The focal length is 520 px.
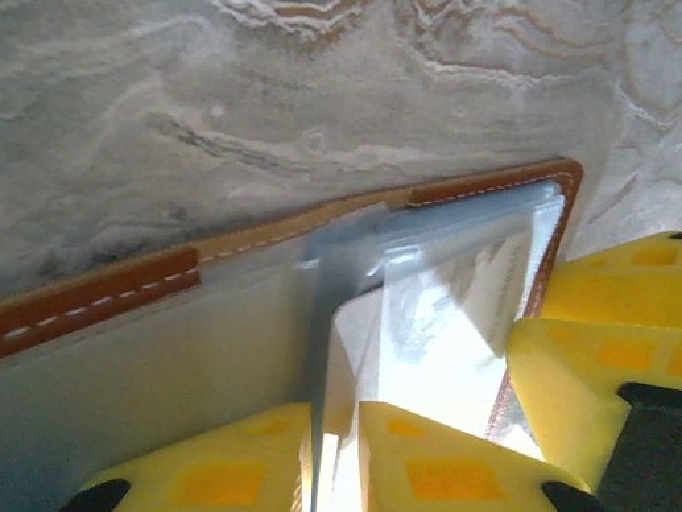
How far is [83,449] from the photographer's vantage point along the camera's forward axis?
6.8 centimetres

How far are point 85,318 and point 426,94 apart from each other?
6.3 cm

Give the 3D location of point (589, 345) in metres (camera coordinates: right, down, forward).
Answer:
(0.052, 0.019, 0.110)

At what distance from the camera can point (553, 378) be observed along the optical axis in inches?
4.35

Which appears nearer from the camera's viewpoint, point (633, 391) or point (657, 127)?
point (633, 391)

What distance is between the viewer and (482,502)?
0.061m

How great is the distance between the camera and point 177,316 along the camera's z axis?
7.0 cm

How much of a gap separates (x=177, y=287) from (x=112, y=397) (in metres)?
0.017

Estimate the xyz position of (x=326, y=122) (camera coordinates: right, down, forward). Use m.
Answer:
(-0.002, -0.020, 0.078)

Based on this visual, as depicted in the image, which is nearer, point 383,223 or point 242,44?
point 242,44

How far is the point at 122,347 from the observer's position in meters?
0.066

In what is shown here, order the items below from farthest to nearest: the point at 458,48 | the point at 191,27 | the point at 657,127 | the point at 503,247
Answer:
the point at 657,127
the point at 503,247
the point at 458,48
the point at 191,27

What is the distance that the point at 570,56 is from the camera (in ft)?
0.355

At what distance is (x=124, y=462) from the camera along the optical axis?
0.073 m

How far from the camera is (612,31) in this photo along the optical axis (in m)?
0.113

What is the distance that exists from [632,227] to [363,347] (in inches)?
5.06

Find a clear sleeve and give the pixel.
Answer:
(322, 316)

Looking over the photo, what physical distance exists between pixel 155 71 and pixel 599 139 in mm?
115

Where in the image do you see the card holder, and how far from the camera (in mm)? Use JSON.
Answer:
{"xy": [46, 316], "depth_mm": 59}
